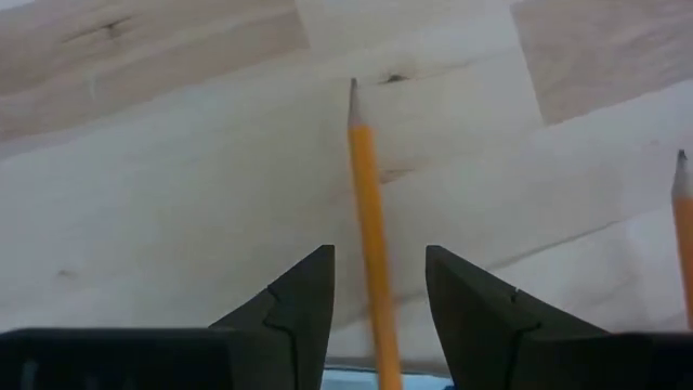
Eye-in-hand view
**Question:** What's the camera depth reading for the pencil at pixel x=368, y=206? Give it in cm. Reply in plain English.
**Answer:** Estimated at 12.2 cm.

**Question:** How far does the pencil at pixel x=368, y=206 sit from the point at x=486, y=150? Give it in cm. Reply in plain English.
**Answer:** About 4.8 cm, straight-line.

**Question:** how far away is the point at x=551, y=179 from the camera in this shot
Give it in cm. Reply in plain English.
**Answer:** It's about 13.0 cm away.

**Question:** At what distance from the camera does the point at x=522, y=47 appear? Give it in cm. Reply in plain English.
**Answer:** Depth: 12.7 cm.

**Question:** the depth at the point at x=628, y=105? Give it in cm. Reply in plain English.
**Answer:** 13.2 cm from the camera.

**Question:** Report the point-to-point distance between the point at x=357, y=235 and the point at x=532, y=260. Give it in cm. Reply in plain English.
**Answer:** Around 6.7 cm, point to point.

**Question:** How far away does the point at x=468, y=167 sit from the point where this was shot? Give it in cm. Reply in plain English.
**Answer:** Roughly 12.6 cm.

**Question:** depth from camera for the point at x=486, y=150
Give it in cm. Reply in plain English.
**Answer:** That's 12.7 cm.

